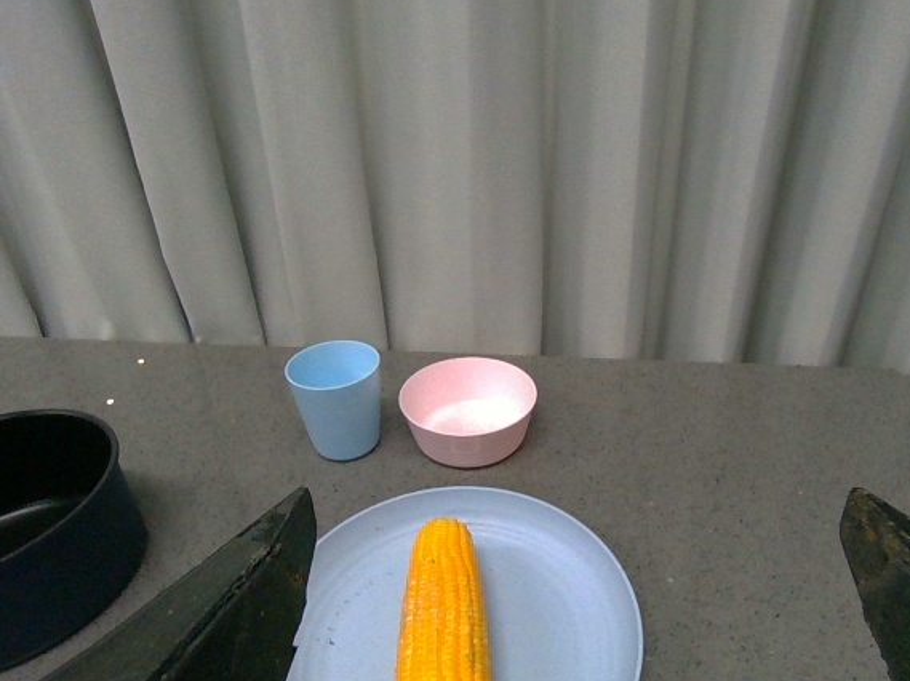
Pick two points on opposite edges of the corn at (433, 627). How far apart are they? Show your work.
Physical size: about 4.7 cm
Opposite edges: (402, 627), (486, 627)
Size in the image = 486 - 402 = 84 px
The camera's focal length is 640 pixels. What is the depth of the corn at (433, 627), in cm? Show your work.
Depth = focal length * physical size / size in the image = 640 * 4.7 / 84 = 35.8 cm
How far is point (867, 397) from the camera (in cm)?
63.4
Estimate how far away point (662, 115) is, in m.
0.592
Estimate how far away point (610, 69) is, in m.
0.558
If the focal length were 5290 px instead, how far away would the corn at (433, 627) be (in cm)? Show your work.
Depth = focal length * physical size / size in the image = 5290 * 4.7 / 84 = 296.0 cm
